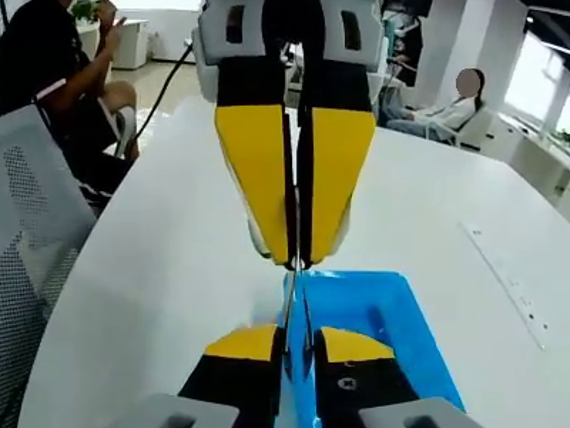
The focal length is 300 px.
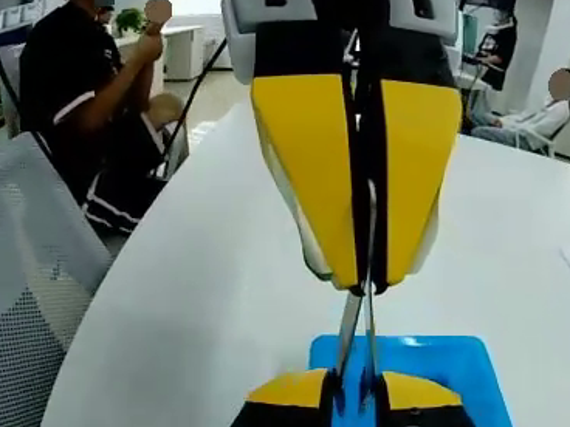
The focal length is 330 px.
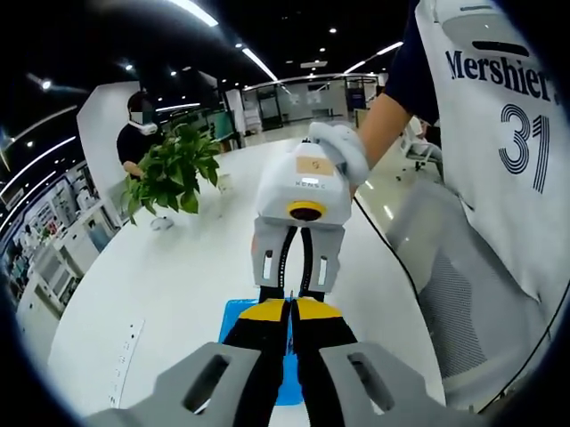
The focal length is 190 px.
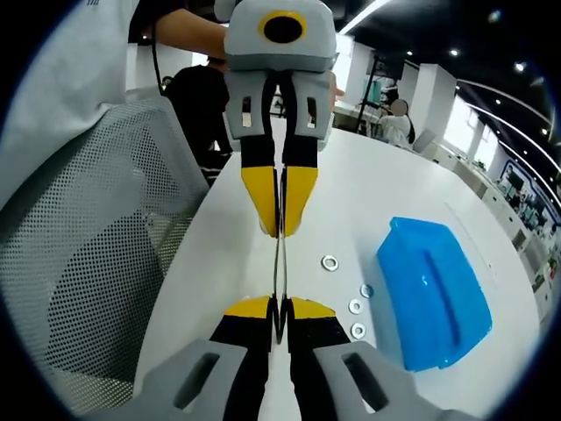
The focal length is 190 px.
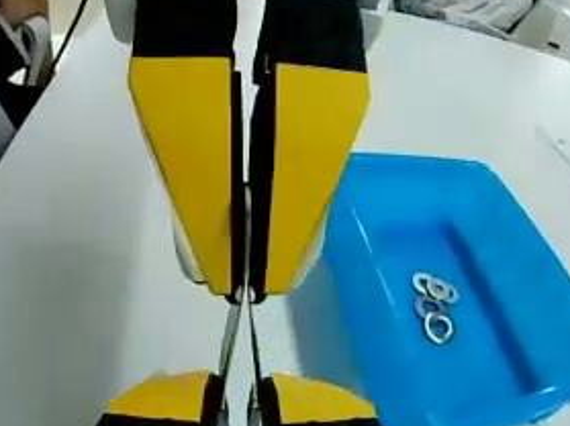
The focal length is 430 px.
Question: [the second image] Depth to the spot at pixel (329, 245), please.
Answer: Depth: 0.07 m.

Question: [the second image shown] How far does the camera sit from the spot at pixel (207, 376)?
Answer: Looks like 0.22 m.

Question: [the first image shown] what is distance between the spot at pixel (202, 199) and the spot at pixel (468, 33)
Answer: Estimated: 4.41 m.

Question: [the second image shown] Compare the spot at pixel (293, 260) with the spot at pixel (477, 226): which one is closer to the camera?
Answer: It looks like the spot at pixel (293, 260) is nearer.

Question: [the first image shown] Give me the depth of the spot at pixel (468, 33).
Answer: The depth is 3.02 m.

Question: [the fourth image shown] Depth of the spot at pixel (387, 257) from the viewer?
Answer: The depth is 0.18 m.

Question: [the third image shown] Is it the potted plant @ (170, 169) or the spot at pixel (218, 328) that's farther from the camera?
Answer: The potted plant @ (170, 169), by depth.

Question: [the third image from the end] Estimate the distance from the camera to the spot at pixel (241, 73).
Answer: Around 4.47 m.

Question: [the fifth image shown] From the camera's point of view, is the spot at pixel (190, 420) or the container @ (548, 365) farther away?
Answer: That's the container @ (548, 365).

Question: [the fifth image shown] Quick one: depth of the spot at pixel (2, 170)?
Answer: Somewhere near 0.26 m.

